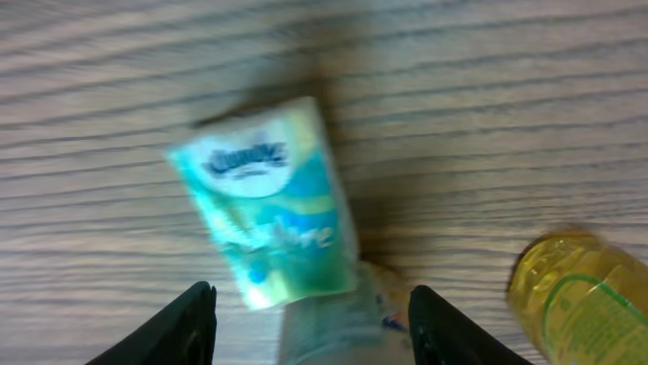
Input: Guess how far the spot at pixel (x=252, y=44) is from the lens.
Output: It's roughly 4.5 inches from the lens.
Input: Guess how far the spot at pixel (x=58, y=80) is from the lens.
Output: It's roughly 4.7 inches from the lens.
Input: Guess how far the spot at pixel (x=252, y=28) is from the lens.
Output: It's roughly 4.5 inches from the lens.
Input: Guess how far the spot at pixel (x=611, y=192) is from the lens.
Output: It's roughly 5.7 inches from the lens.
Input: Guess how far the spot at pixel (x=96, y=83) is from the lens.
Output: It's roughly 4.7 inches from the lens.
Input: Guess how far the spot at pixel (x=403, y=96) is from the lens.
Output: It's roughly 4.9 inches from the lens.
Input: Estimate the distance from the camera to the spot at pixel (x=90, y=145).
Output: Close to 5.1 inches.
